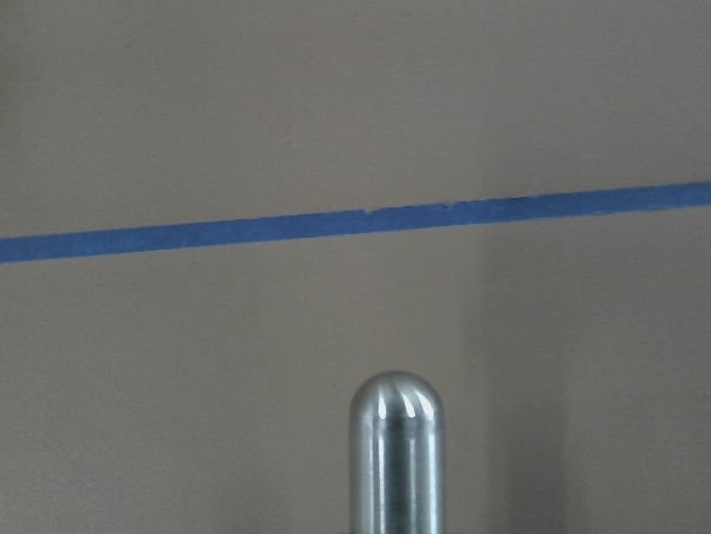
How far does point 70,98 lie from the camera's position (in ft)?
0.725

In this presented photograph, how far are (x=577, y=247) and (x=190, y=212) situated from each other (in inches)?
6.33

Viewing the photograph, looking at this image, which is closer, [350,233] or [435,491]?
[435,491]

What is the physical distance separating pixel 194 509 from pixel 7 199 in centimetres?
14.8

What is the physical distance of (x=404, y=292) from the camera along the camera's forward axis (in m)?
0.225

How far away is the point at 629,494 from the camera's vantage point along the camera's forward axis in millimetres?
228

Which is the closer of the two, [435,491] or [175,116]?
[435,491]

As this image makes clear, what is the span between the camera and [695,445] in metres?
0.229

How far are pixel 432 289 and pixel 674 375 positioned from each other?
10.9cm

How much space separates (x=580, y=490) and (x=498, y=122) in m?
0.158

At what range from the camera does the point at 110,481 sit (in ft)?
0.734

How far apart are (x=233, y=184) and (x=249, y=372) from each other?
78 millimetres

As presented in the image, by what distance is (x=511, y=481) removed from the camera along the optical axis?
0.745 ft

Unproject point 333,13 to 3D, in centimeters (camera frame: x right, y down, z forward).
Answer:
(-0.9, -10.3, 22.3)

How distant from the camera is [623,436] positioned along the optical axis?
0.748ft

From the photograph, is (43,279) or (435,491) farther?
(43,279)

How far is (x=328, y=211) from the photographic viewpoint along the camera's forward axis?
224 mm

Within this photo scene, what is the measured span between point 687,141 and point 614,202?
0.040 metres

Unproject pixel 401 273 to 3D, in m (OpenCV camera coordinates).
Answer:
(0.019, 0.003, 0.225)

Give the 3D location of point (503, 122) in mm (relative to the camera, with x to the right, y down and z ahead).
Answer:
(61, -60, 225)

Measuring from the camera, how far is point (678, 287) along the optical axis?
0.228 meters
